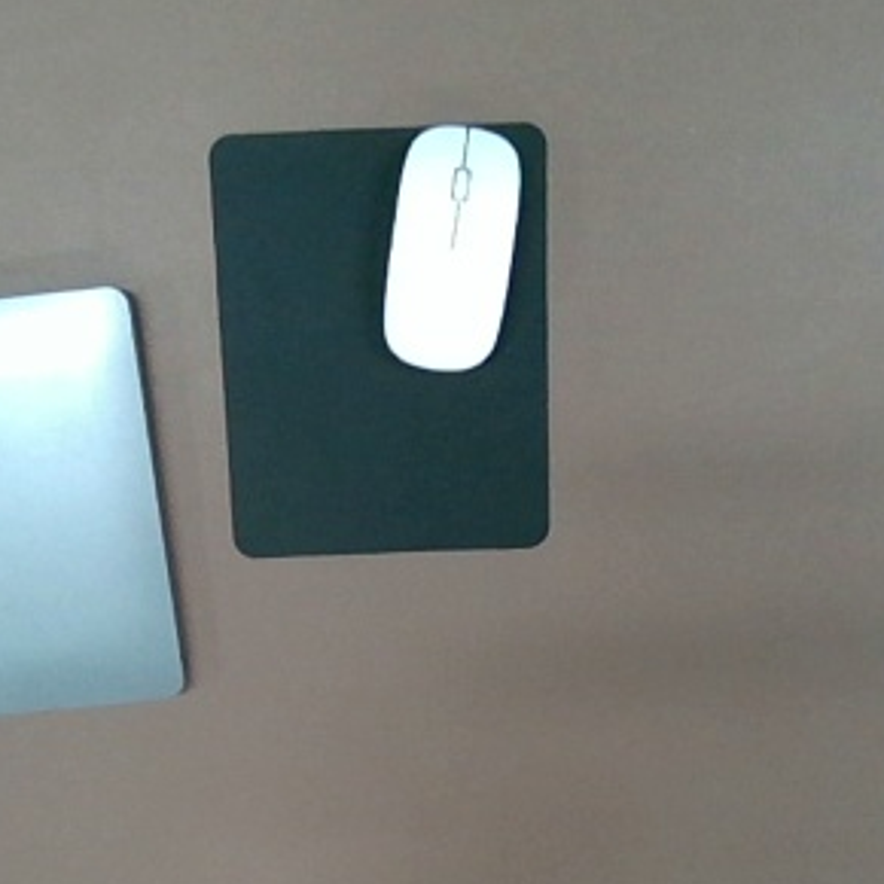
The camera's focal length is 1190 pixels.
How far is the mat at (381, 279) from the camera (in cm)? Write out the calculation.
True size ≈ 20.7 cm
Edges: (376, 130), (391, 550)
Size in pixels = √((391 − 376)² + (550 − 130)²) = 420 px
Depth = focal length × true size ÷ size in pixels = 1190 × 20.7 ÷ 420 = 58.6 cm
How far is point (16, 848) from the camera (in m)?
0.66
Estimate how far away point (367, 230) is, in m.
0.58
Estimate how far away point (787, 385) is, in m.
0.60
